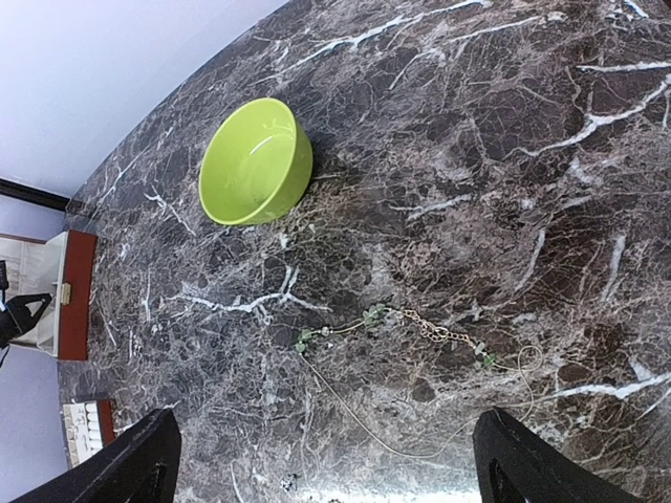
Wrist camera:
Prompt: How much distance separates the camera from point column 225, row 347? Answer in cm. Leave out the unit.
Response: 32.7

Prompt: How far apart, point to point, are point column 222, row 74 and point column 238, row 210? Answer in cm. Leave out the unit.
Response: 23.9

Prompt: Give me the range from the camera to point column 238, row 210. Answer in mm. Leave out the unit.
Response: 311

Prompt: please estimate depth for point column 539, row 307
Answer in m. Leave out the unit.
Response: 0.190

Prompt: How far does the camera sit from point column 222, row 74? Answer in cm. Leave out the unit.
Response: 42.8

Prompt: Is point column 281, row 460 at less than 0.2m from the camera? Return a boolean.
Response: False

